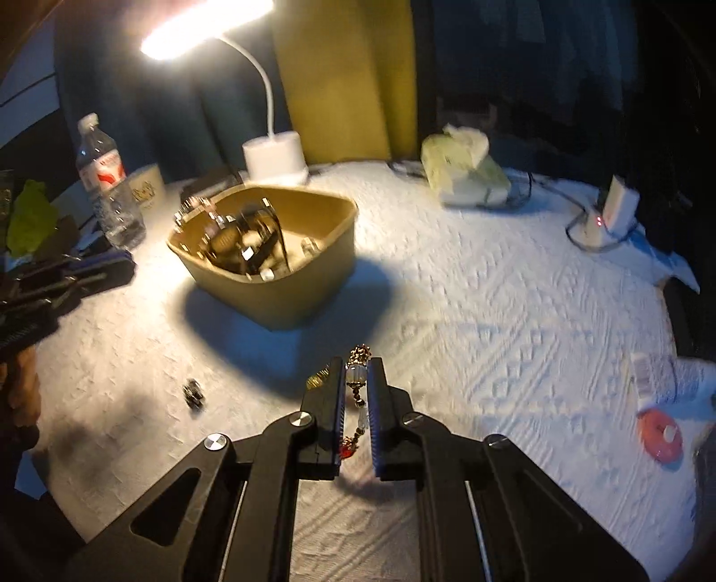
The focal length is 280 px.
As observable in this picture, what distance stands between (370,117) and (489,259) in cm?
28.8

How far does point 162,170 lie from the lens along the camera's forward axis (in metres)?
0.477

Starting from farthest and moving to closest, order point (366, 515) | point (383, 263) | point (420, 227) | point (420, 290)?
point (420, 227) > point (383, 263) > point (420, 290) > point (366, 515)

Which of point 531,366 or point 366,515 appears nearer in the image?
point 366,515

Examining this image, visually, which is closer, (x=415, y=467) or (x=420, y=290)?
(x=415, y=467)

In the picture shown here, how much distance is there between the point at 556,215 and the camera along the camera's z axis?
272mm

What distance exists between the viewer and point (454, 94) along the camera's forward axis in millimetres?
338

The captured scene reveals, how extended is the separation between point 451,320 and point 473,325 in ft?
0.052

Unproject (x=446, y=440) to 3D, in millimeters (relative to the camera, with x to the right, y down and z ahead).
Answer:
(27, 42, 69)

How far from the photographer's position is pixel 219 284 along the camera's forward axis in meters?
0.176

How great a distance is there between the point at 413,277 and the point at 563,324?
128mm

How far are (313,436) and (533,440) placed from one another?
124 millimetres

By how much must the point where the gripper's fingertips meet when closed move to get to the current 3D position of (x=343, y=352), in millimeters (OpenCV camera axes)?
(-8, -1, 43)

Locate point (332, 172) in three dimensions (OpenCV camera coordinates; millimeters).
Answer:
(-36, -195, 399)

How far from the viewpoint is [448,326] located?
17.8 centimetres

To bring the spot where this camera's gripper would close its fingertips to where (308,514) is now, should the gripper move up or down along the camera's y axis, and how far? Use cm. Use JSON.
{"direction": "down", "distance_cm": 7.2}

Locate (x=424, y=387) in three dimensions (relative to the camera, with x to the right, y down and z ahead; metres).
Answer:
(0.040, 0.052, 0.149)

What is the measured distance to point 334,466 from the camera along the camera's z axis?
6.7 cm

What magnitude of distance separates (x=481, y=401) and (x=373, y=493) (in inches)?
3.06

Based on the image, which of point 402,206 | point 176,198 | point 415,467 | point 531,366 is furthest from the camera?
point 176,198

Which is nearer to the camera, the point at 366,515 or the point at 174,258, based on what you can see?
the point at 366,515

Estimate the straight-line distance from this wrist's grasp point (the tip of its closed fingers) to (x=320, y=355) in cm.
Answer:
4.9

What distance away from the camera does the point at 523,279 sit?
0.200 m

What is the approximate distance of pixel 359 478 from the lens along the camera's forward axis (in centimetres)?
11.6

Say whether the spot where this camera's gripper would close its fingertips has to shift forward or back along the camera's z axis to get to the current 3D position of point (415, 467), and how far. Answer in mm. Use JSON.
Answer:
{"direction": "back", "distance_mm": 63}

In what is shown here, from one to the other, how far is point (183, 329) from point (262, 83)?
413 millimetres

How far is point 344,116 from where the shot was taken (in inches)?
14.10
